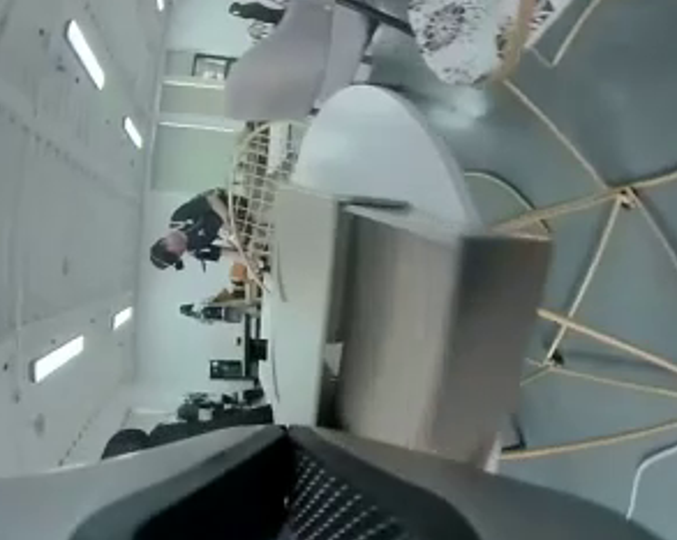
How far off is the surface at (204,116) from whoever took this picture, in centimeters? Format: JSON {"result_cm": 502.3}
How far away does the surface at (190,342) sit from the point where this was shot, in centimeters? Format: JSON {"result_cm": 519.2}
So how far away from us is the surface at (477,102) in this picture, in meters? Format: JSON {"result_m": 1.065}
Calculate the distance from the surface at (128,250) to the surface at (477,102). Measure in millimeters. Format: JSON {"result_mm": 5483}
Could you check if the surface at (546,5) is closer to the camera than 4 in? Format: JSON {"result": false}
